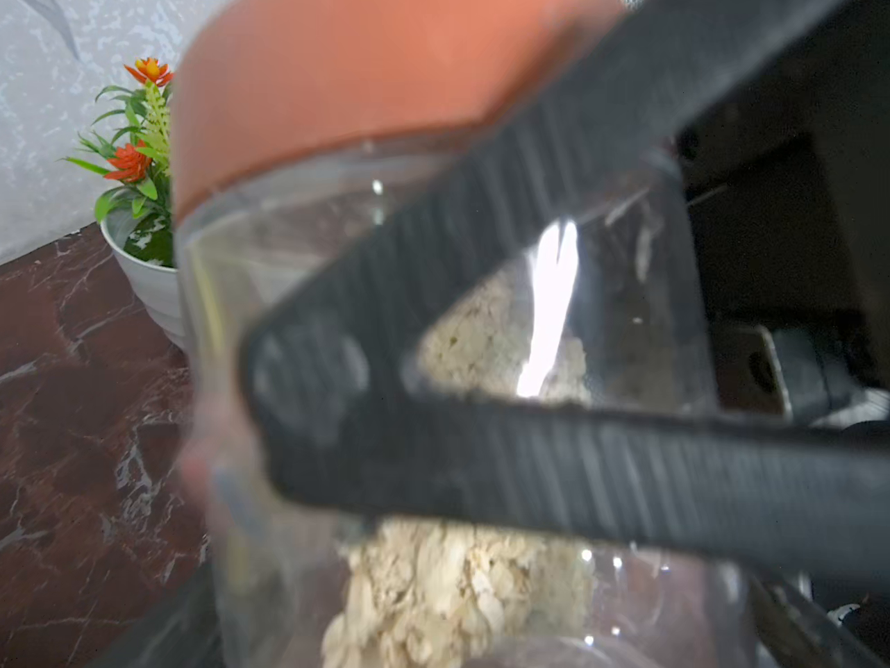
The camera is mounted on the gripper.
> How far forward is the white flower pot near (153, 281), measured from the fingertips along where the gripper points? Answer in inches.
8.6 inches
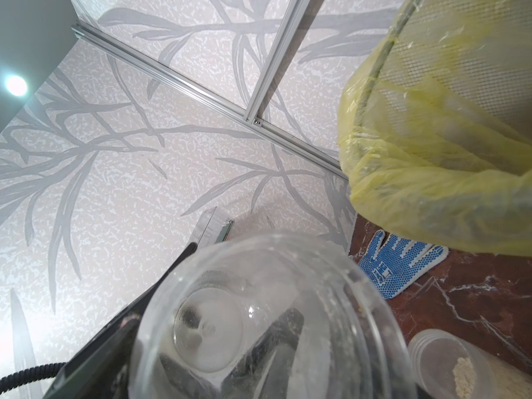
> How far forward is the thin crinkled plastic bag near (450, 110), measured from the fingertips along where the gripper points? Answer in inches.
6.9 inches
